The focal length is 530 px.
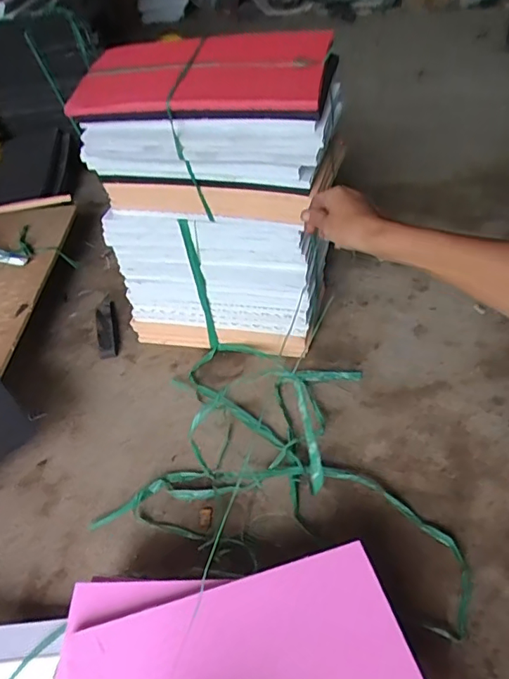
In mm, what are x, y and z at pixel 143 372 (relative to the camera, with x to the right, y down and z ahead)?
(-178, 52, 841)

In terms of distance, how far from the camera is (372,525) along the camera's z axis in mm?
611

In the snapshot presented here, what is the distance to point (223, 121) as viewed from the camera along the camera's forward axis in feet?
1.833

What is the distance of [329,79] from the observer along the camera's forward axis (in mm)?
584

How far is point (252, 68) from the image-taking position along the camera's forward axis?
57.9 cm

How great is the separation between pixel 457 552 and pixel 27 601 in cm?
48.3

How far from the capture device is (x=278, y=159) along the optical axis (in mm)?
569

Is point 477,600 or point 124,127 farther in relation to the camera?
point 124,127

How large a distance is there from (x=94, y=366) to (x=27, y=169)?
25.83 inches

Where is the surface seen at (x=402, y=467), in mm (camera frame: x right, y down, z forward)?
(187, 161, 664)

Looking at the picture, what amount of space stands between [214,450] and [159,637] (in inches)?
10.65

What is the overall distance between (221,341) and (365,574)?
433mm

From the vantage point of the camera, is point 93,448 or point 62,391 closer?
point 93,448

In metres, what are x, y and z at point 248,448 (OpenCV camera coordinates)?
(-0.008, 0.143, 0.691)

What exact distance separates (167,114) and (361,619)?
533mm

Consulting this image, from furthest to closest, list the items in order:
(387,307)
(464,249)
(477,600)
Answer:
(387,307)
(477,600)
(464,249)

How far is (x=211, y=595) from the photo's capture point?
0.484 m

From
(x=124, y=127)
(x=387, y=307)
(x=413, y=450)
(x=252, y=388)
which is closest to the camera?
(x=124, y=127)

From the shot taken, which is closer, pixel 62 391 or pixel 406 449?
pixel 406 449

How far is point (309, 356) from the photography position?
80.5 cm

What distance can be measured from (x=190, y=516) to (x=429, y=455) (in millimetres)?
310

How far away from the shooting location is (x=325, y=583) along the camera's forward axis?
0.487 metres

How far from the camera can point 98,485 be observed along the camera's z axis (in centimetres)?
69.5
